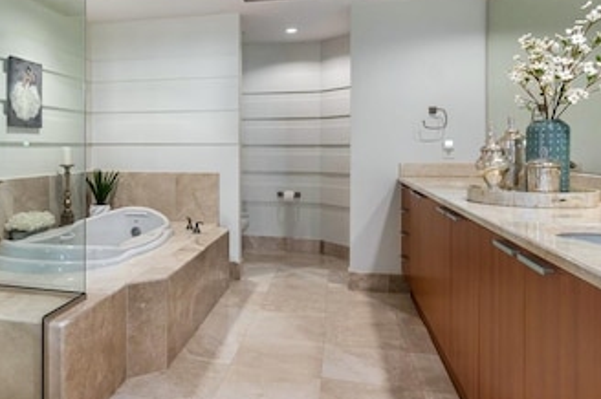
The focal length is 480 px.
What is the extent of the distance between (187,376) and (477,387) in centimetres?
126

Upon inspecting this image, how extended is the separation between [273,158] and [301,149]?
321 mm

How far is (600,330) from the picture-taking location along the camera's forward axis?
1152 mm

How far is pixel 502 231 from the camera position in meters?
1.70

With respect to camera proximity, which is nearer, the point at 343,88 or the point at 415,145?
the point at 415,145

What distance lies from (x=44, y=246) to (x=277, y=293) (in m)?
2.00

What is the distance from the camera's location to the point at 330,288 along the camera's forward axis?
4.17 meters

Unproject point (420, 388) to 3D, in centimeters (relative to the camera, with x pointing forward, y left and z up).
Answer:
(253, -52, -88)

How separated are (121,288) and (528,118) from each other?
2.80 meters

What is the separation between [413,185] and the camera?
355 centimetres

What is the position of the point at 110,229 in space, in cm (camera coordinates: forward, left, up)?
(367, 153, -25)

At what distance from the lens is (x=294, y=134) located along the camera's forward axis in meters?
5.39

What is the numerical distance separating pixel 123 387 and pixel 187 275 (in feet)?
2.46

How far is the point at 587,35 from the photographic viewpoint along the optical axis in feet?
8.83

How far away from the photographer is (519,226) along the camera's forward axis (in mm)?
1790

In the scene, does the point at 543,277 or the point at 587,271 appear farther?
the point at 543,277

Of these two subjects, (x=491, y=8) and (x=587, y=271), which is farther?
(x=491, y=8)

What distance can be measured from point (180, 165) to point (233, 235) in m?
0.76

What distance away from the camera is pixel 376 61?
13.3ft

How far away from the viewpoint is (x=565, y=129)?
2.71m

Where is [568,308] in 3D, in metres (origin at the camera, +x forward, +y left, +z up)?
(1.29, -0.58, -0.24)

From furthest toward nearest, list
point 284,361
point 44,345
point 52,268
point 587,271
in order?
1. point 284,361
2. point 52,268
3. point 44,345
4. point 587,271

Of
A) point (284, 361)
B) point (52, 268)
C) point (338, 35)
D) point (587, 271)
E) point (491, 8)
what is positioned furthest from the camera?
point (338, 35)
